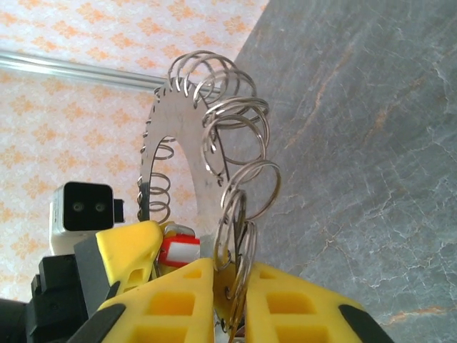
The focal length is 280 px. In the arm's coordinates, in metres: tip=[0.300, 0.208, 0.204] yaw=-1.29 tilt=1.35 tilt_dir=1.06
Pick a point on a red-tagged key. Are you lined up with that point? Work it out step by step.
Red-tagged key: pixel (178, 250)
Spot straight below the gripper: right of the image
Error right in the image ≈ -0.084 m
Error up in the image ≈ 0.010 m
Image right, in the arm's axes = (cos(yaw), sin(yaw)) = (cos(-1.29), sin(-1.29)) = (0.277, -0.961)
Image up, in the arm's axes = (-sin(yaw), cos(yaw)) = (0.961, 0.277)
Move = error right × image right + error up × image up = -0.084 × (0.277, -0.961) + 0.010 × (0.961, 0.277) = (-0.014, 0.083) m
Target = tip + move = (0.300, 0.208) + (-0.014, 0.083) = (0.286, 0.291) m
Length of the move = √((-0.014)² + 0.083²) = 0.084 m
Lined up (within 0.02 m)? 0.084 ≥ 0.02, so no
